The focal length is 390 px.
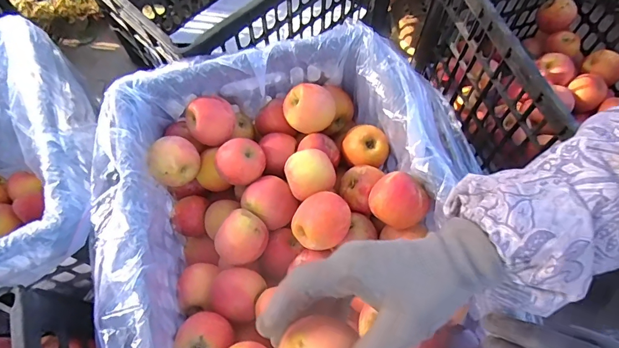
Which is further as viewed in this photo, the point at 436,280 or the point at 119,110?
the point at 119,110

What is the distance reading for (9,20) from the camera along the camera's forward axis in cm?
54.5

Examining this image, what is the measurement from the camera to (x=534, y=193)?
259 mm

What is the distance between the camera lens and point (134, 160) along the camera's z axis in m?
0.46

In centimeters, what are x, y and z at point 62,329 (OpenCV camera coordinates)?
(-26.7, 16.7, 42.4)

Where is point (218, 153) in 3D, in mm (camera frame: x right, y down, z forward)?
(-114, -26, 497)

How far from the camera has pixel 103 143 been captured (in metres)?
0.45

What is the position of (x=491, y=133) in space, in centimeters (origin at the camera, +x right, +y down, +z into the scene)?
(30.1, -6.6, 65.1)

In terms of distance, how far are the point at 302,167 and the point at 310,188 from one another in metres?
0.03

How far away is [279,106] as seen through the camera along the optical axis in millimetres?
563

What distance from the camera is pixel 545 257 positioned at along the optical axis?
0.25 meters

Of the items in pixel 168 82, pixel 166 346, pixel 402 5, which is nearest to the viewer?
pixel 166 346

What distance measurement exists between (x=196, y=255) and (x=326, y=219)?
0.21m

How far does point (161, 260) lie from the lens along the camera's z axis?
441 mm

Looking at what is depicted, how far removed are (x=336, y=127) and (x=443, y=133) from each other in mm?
170

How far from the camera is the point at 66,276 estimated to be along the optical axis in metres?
0.54

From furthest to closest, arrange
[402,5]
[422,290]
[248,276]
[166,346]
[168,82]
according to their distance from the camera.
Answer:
[402,5], [168,82], [248,276], [166,346], [422,290]

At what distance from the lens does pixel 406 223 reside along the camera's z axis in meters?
0.44

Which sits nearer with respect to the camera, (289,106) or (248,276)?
(248,276)

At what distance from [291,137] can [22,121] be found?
365 mm

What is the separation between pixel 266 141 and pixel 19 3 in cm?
82.6

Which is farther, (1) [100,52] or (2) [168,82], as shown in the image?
(1) [100,52]

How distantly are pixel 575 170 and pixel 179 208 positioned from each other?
0.45 metres
